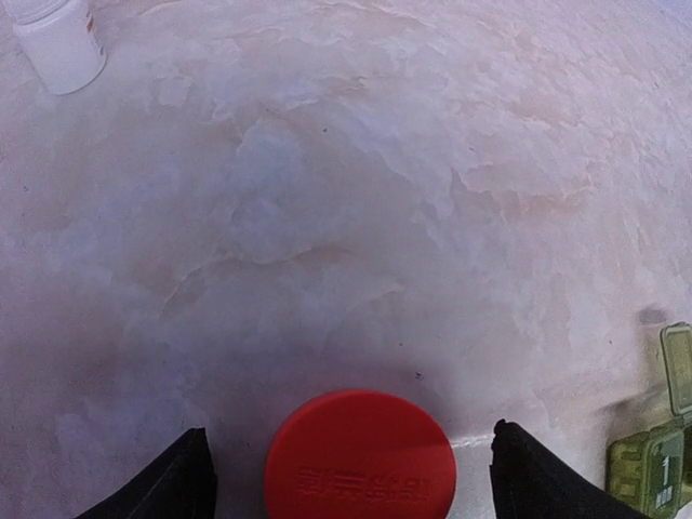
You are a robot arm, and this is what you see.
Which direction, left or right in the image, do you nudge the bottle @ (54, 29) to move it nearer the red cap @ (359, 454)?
right
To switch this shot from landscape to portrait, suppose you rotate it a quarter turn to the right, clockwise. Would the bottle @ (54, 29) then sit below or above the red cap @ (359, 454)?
above
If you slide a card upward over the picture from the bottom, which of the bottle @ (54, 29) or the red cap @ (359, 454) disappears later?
the bottle
